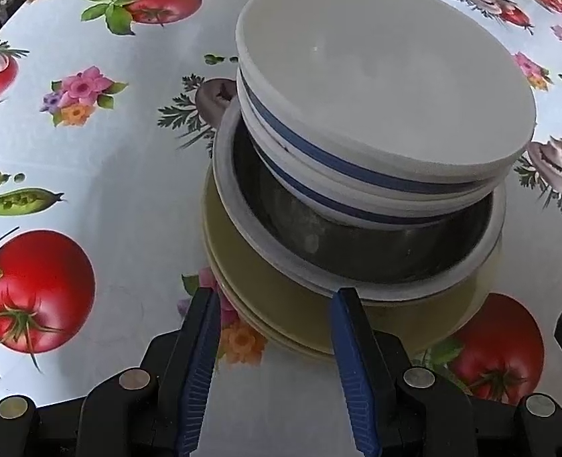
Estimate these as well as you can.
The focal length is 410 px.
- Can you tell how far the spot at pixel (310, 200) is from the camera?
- From the viewpoint of this photo, the spot at pixel (310, 200) is 130 millimetres away.
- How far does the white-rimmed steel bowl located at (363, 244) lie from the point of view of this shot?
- The range from the camera to the white-rimmed steel bowl located at (363, 244) is 151 millimetres.
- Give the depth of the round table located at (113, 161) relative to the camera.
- The image puts the round table located at (113, 161) at a depth of 223 millimetres.
